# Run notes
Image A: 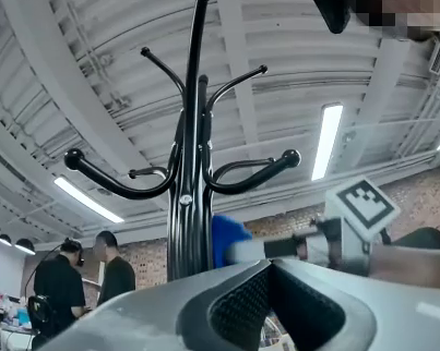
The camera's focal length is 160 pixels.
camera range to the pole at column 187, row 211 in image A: 0.5ft
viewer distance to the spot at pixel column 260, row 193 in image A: 8.6ft
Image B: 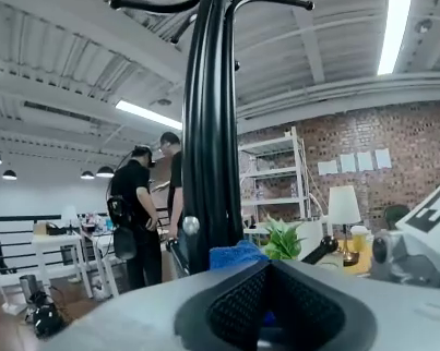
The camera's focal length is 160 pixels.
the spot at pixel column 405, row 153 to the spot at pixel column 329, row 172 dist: 4.3ft
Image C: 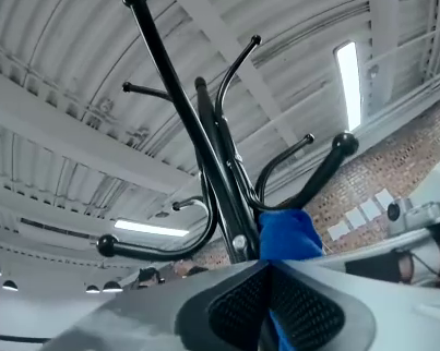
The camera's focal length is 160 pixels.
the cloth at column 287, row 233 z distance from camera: 0.4ft
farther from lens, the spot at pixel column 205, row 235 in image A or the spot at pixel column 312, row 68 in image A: the spot at pixel column 312, row 68 in image A
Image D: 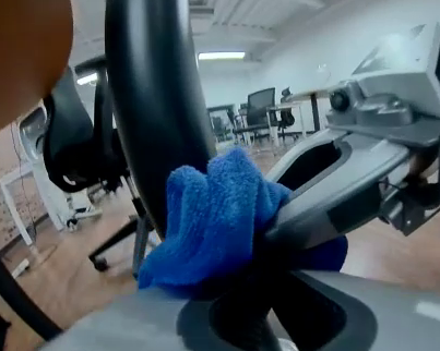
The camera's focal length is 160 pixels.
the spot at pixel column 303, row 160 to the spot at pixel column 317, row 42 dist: 13.8ft
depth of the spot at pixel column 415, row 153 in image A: 6.5ft
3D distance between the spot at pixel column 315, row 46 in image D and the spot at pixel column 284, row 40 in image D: 3.6ft
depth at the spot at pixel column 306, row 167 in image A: 8.7ft
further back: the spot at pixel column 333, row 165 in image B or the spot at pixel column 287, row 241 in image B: the spot at pixel column 333, row 165 in image B
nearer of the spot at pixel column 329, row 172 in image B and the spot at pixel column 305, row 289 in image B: the spot at pixel column 305, row 289 in image B
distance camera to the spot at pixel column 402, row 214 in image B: 4.6ft
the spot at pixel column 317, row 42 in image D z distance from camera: 8.3ft
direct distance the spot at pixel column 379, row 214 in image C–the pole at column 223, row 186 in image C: 9.3ft
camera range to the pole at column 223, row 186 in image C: 0.5ft
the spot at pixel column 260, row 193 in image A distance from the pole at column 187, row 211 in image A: 8.4ft
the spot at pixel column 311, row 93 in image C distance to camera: 5.8ft
